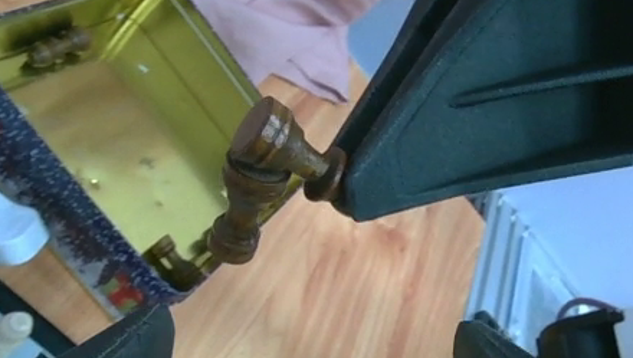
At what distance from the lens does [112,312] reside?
0.34 meters

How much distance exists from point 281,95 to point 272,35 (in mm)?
51

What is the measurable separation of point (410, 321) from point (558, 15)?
1.365 feet

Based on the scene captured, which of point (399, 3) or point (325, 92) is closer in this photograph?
point (325, 92)

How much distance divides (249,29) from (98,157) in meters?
0.18

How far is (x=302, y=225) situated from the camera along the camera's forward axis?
0.50 meters

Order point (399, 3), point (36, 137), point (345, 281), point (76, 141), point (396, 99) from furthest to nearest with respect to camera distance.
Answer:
point (399, 3), point (345, 281), point (76, 141), point (36, 137), point (396, 99)

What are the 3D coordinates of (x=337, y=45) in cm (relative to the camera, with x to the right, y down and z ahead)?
(2.0, -12.6, 61.2)

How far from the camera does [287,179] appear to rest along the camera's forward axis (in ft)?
0.51

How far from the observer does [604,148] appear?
163mm

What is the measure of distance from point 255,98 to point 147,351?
1.095ft

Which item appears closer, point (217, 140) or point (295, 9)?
point (217, 140)

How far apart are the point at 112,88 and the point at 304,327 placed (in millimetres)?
212

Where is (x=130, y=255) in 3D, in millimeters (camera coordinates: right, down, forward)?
(-93, 38, 308)

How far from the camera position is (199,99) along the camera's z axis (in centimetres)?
46.3

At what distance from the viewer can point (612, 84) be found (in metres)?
0.16

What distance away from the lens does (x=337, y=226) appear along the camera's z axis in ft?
1.73

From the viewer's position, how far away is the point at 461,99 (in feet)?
0.51

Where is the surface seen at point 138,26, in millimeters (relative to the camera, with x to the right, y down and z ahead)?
(-125, -106, 449)

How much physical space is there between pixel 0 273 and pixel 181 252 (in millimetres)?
111

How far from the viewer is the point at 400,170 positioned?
15.5 centimetres

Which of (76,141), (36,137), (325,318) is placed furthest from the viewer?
(325,318)

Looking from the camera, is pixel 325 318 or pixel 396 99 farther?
pixel 325 318
